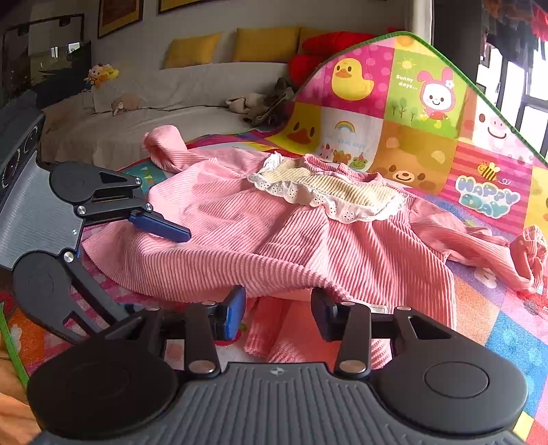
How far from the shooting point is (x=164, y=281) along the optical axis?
0.604 ft

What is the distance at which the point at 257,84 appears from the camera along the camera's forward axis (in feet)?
3.924

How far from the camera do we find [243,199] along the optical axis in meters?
0.316

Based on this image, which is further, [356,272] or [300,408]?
[356,272]

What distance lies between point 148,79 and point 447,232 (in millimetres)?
1989

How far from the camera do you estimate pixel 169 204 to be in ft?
0.999

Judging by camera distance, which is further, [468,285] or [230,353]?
[468,285]

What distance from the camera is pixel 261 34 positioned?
1.169 meters

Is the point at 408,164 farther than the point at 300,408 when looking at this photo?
Yes

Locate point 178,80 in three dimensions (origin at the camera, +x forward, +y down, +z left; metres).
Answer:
(1.362, -0.980, 0.641)

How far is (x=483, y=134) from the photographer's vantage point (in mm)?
403

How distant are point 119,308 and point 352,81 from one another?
66.7 cm

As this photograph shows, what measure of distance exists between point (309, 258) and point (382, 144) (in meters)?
0.476

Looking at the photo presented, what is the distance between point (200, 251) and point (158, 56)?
2.066 meters

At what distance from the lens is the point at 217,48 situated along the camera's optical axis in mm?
1328

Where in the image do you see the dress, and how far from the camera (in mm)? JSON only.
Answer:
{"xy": [274, 233], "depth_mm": 272}

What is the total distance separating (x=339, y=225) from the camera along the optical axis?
11.34 inches

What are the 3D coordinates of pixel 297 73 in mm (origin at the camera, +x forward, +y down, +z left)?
(1055, -759, -96)
